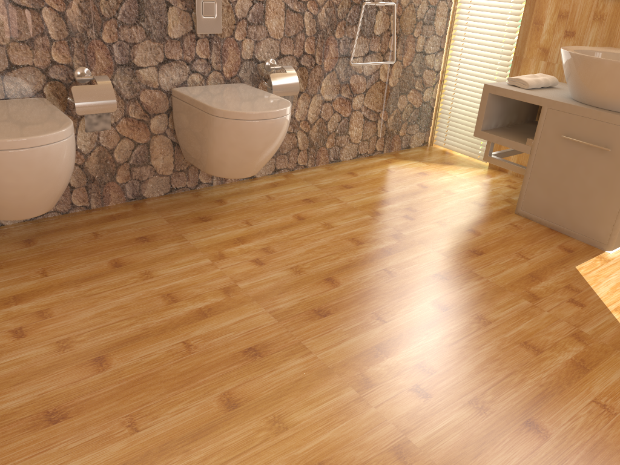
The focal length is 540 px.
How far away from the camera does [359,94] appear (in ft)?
9.95

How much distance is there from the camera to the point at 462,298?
1920 mm

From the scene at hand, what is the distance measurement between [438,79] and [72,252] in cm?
241

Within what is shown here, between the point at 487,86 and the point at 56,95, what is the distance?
6.36 ft

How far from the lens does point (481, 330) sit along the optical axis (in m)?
1.76

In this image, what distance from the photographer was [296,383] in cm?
147

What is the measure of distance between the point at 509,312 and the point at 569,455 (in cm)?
61

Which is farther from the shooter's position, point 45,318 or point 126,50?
point 126,50

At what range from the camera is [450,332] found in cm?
173

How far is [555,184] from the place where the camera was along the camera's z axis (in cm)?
246

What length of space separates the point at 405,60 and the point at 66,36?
6.15 feet

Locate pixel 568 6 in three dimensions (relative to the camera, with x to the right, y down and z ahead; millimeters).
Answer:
(1308, -1146, 2721)

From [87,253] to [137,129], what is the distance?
0.61 meters

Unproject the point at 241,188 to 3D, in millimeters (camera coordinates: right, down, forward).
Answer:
(-347, -222, 2711)

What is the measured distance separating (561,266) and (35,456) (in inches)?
76.8

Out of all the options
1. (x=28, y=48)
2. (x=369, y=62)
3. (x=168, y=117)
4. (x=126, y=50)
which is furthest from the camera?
(x=369, y=62)

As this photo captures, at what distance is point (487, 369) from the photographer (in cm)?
158

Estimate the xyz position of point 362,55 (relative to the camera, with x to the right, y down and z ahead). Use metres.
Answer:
(0.29, -0.97, 2.93)

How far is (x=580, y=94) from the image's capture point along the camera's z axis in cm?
233

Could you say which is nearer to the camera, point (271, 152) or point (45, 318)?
point (45, 318)

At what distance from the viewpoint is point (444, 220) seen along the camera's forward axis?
2531mm

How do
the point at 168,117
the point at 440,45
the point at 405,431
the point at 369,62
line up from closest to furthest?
the point at 405,431, the point at 168,117, the point at 369,62, the point at 440,45

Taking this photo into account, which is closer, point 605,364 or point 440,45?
point 605,364
